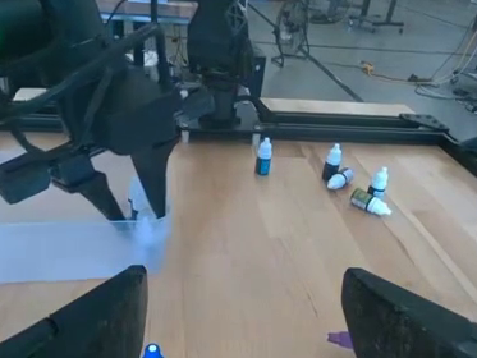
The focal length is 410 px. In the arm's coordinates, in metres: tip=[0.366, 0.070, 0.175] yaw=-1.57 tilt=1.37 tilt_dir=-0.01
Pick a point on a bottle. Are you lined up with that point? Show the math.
Bottle: at (367, 202)
Spot straight below the gripper: below the image
Error right in the image ≈ 0.182 m
Error up in the image ≈ 0.342 m
Image right, in the arm's axes = (cos(yaw), sin(yaw)) = (cos(-1.57), sin(-1.57)) = (0.001, -1.000)
Image up, in the arm's axes = (-sin(yaw), cos(yaw)) = (1.000, 0.001)
Move = error right × image right + error up × image up = 0.182 × (0.001, -1.000) + 0.342 × (1.000, 0.001) = (0.342, -0.182) m
New position = tip + move = (0.366, 0.070) + (0.342, -0.182) = (0.708, -0.112) m
Distance to move = √(0.342² + (-0.182)²) = 0.387 m
Lined up (within 0.02 m)? 0.387 ≥ 0.02, so no
